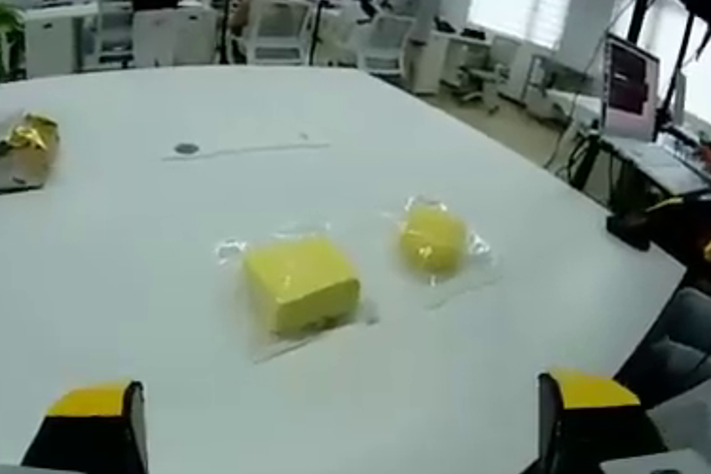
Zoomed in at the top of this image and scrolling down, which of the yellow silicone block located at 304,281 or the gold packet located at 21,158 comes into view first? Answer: the gold packet
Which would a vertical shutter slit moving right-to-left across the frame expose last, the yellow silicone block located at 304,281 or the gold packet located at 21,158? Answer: the gold packet
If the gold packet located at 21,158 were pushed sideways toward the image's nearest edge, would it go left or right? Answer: left
